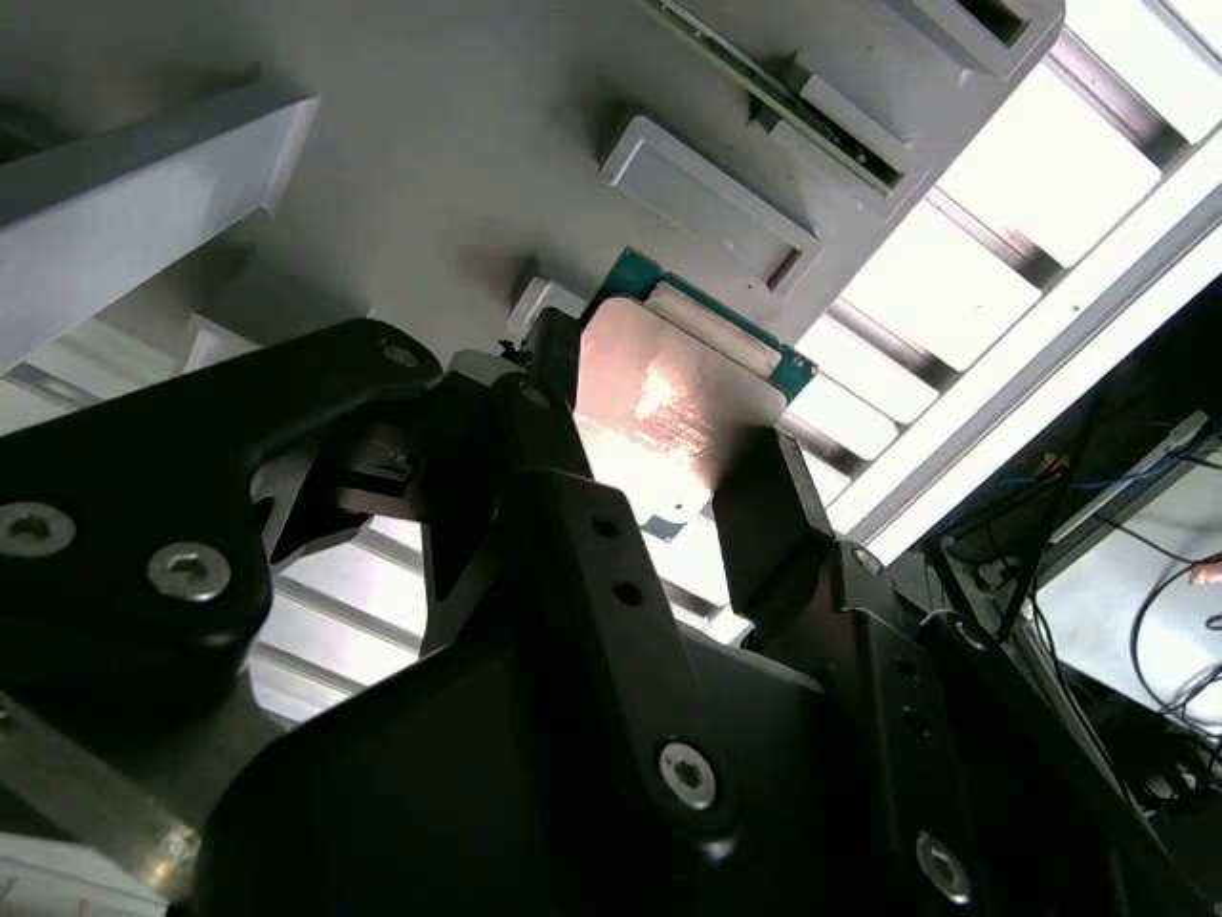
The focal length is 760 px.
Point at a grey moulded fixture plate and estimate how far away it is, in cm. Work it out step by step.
Pixel: (652, 163)
Opposite edges: (617, 142), (809, 271)
Size in pixels = sqrt((809 - 617)^2 + (271 - 142)^2) = 231 px
Physical size ≈ 5.8 cm
Distance = focal length * physical size / size in pixels = 760 * 5.8 / 231 = 19.1 cm
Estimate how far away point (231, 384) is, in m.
0.087
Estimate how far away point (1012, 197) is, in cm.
20.1
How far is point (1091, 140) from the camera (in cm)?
19.3
